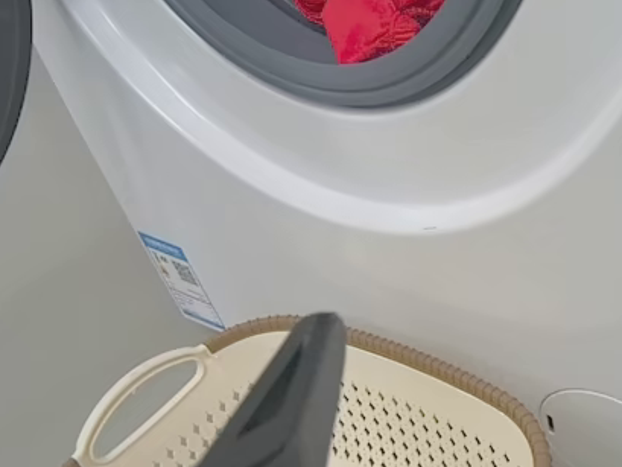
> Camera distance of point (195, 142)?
I'd estimate 57.9 centimeters.
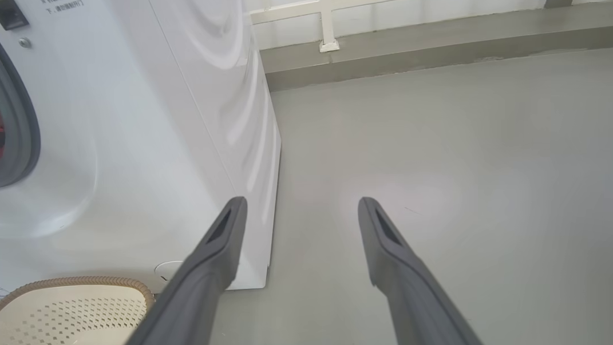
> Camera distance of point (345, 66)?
I'd estimate 102.9 centimeters.
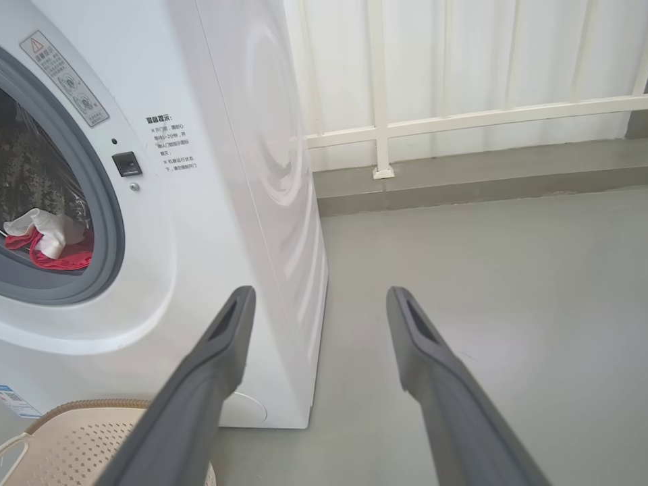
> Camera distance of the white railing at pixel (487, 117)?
I'd estimate 113.9 centimeters.
